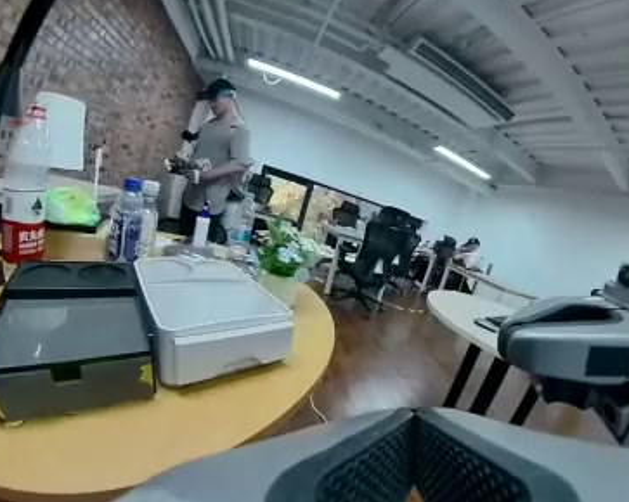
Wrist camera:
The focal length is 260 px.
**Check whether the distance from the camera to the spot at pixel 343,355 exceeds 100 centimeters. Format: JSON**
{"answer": true}

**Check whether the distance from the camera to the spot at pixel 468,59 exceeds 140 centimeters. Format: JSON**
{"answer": true}

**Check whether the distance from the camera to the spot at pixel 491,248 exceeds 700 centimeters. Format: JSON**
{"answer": false}

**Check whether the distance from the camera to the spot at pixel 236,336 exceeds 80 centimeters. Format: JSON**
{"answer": false}

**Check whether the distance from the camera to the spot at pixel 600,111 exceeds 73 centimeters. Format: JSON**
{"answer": true}

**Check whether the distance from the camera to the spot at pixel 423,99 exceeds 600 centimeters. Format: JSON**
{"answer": false}

